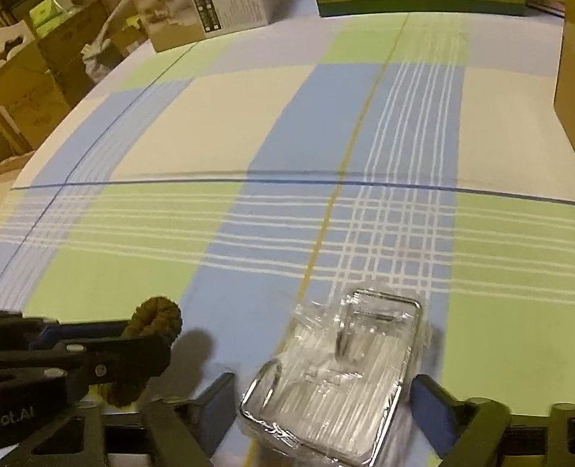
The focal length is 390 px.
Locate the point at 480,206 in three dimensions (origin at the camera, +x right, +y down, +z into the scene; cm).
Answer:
(11.2, -1.8, 21.5)

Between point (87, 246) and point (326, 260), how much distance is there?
189 mm

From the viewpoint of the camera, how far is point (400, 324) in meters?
0.14

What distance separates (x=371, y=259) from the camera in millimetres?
210

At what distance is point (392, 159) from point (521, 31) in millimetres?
294

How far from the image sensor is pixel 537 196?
21.0 centimetres

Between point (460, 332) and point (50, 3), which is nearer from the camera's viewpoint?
point (460, 332)

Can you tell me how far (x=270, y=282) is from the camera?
0.709ft

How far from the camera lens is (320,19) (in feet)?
1.54

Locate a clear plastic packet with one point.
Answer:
(343, 376)

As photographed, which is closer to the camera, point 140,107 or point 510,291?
point 510,291

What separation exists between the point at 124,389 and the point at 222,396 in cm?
6.4

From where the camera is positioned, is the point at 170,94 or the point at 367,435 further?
the point at 170,94

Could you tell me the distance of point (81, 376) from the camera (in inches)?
4.67

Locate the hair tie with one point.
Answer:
(151,323)

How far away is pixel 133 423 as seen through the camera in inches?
3.28

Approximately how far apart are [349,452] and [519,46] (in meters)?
0.42

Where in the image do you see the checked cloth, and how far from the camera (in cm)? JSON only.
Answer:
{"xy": [231, 217], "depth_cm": 25.9}

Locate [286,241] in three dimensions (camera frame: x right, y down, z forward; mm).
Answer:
(0, 5, 233)

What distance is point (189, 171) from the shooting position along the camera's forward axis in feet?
1.01
